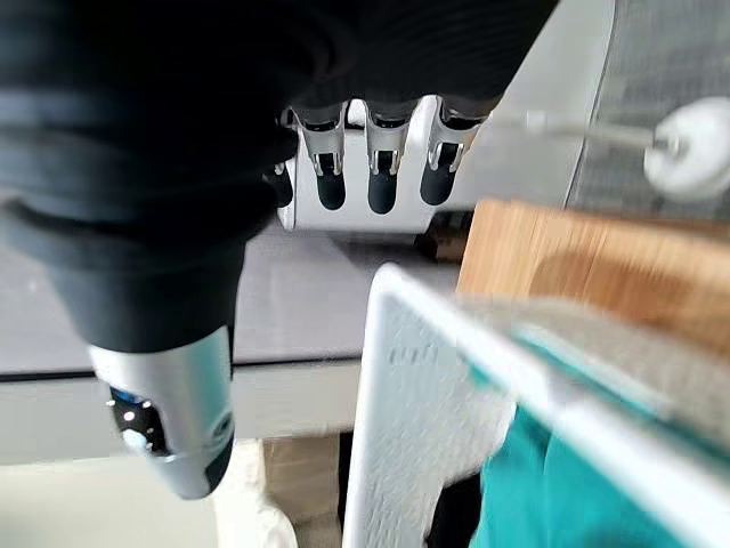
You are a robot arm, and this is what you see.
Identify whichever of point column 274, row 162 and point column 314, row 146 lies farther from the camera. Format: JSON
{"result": "point column 314, row 146"}
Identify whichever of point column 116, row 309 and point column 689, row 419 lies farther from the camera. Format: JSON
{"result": "point column 689, row 419"}
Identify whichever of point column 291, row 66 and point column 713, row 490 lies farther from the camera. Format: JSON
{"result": "point column 713, row 490"}
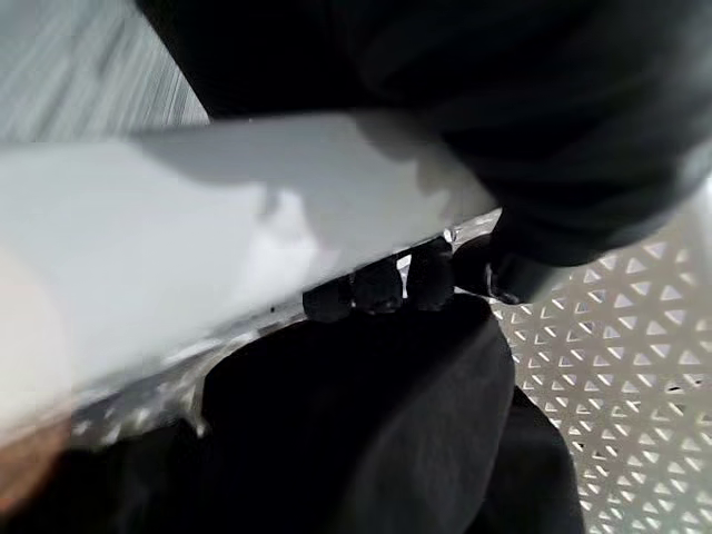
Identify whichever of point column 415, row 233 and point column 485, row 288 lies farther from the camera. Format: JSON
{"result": "point column 485, row 288"}
